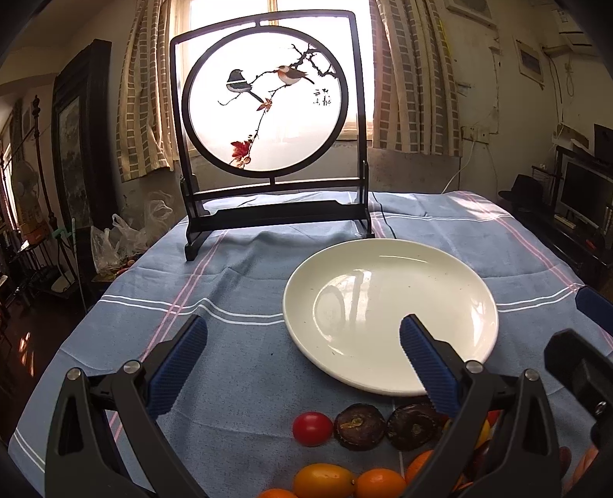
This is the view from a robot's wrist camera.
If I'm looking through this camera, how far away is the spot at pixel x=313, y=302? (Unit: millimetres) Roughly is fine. 284 mm
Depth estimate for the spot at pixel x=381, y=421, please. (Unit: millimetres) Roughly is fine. 138 mm
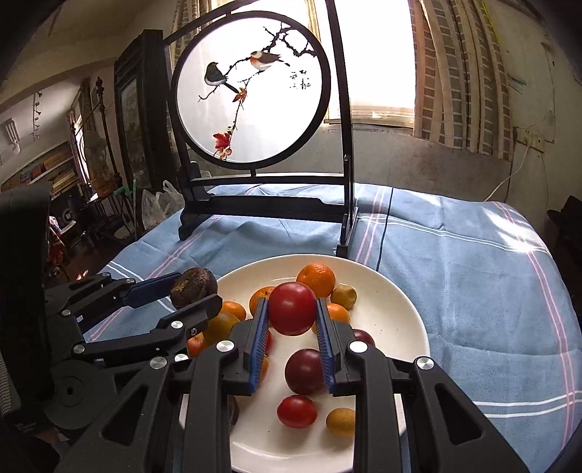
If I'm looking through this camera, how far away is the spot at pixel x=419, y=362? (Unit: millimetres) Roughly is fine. 63 mm
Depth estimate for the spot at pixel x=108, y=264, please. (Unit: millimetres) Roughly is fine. 372 mm
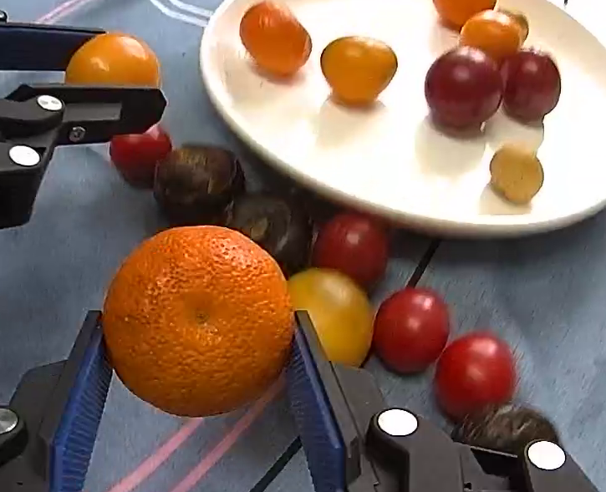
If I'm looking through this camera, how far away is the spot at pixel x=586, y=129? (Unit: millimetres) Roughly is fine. 256 mm
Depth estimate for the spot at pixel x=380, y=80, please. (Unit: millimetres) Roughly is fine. 248 mm
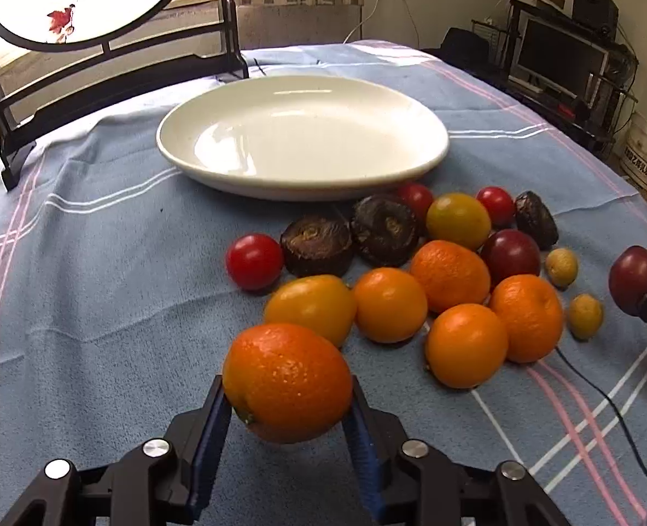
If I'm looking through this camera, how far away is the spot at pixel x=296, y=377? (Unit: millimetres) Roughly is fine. 88 mm
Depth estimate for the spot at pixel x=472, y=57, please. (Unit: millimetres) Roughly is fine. 1040 mm
